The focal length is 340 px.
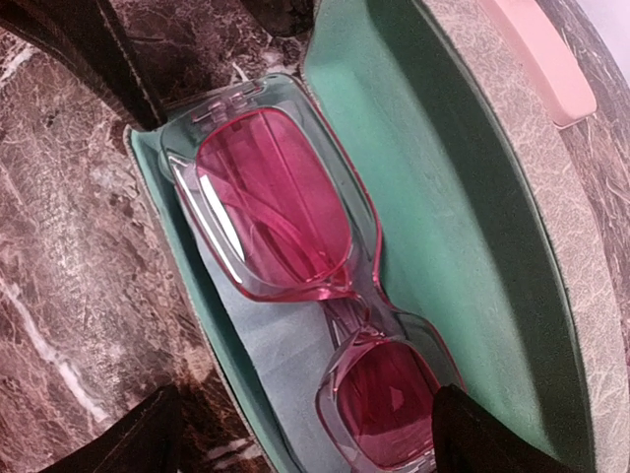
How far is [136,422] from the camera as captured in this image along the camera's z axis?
69 millimetres

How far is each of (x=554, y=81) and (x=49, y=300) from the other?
0.894ft

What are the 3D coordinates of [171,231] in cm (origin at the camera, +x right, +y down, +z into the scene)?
(-4.2, -0.2, 10.1)

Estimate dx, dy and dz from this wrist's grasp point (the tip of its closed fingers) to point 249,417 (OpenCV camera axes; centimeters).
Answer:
(-1.9, 0.7, 0.5)

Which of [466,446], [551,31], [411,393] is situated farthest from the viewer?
[551,31]

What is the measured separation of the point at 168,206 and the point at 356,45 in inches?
2.89

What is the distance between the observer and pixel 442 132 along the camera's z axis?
0.062 m

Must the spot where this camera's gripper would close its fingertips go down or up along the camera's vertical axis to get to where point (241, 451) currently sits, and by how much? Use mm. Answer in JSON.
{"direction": "down", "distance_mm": 23}

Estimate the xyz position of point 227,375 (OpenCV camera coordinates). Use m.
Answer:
(-0.025, 0.044, 0.099)

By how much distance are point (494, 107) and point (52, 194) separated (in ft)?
0.439

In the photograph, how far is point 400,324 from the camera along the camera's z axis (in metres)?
0.102

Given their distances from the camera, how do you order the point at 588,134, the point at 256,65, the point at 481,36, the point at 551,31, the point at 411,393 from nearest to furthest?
the point at 481,36 → the point at 411,393 → the point at 256,65 → the point at 551,31 → the point at 588,134

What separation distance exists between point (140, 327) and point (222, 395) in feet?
0.118

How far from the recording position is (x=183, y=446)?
96mm

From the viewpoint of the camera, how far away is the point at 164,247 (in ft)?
0.353

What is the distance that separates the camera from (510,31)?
155 millimetres

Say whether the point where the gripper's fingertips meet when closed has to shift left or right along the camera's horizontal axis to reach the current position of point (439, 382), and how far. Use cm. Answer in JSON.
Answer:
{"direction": "right", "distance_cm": 4.3}

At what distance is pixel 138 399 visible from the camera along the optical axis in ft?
0.312

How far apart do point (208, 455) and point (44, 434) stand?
0.062 m

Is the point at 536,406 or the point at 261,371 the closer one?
the point at 536,406

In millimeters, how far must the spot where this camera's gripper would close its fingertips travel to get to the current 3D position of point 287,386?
15

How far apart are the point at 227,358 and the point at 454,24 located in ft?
0.344

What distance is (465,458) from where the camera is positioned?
71 mm

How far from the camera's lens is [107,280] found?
10.0 cm

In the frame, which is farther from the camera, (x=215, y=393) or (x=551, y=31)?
(x=551, y=31)

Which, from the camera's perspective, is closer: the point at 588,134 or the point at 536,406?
the point at 536,406

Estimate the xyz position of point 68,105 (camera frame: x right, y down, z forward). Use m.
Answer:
(-0.095, -0.052, 0.105)
